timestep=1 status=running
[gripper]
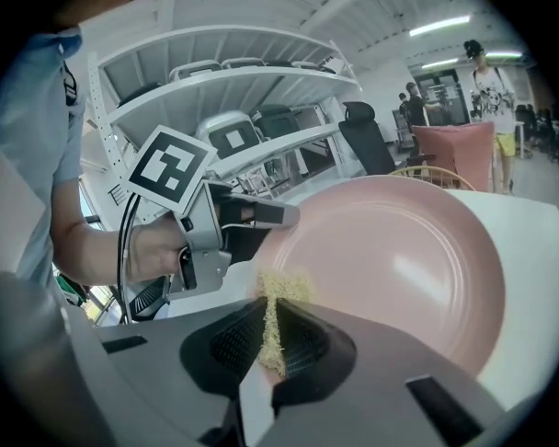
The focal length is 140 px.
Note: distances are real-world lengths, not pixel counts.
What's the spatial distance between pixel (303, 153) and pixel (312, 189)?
125.7 inches

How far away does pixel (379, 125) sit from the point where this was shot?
123.2 inches

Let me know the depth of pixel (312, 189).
45.3 inches

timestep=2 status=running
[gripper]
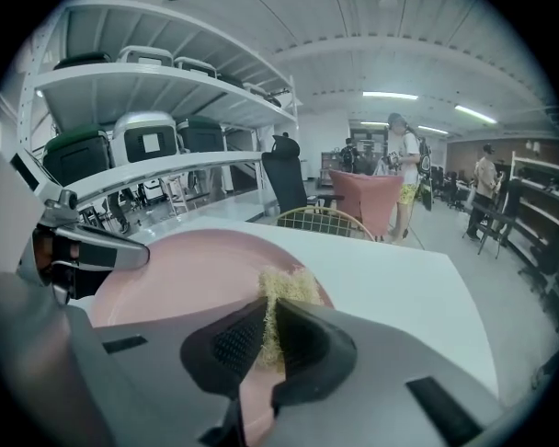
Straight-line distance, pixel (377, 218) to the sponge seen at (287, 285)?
54.2 inches

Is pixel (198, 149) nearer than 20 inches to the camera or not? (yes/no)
no

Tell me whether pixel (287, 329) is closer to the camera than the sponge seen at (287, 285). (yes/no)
yes

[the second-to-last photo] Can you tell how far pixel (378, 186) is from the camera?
6.2 inches

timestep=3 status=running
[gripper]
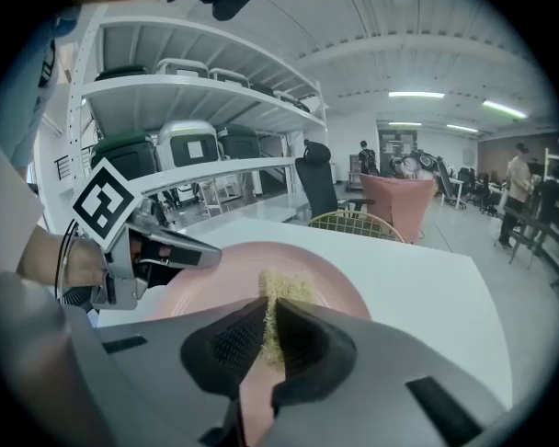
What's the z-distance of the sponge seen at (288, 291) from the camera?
4.5 inches

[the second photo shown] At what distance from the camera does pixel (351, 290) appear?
7.1 inches

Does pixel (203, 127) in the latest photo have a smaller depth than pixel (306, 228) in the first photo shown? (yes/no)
no

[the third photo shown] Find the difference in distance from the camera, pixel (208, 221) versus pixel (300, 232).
26.8 inches

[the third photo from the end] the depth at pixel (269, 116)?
26.8 inches

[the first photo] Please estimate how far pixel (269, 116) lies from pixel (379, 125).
176.7 inches

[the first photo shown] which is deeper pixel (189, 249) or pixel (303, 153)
pixel (303, 153)

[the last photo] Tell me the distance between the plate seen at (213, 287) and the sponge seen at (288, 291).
5.0 inches

